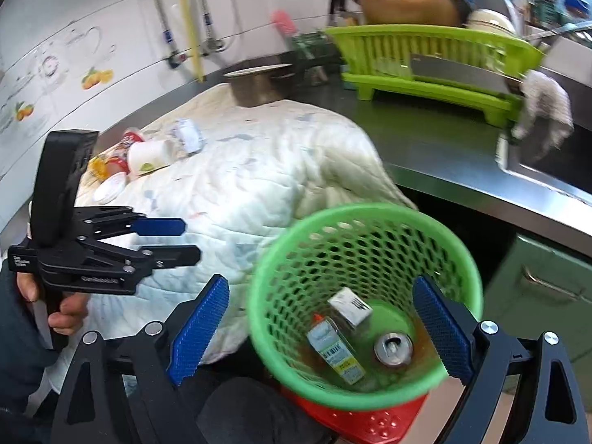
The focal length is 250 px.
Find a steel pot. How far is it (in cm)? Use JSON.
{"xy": [253, 86], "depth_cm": 56.0}
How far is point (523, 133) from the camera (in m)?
0.282
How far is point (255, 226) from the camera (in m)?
0.321
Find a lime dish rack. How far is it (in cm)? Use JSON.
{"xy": [428, 86], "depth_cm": 39.2}
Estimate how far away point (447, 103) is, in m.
0.463
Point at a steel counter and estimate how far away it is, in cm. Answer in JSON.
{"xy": [455, 151], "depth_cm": 32.4}
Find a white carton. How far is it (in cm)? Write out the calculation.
Position in the image: (350, 307)
Edges: (341, 316), (358, 297)
Size in the image = √((358 - 341)² + (316 - 297)²) = 25 px
Physical size ≈ 3.1 cm
Depth = focal length × physical size / size in the image = 250 × 3.1 / 25 = 31.0 cm
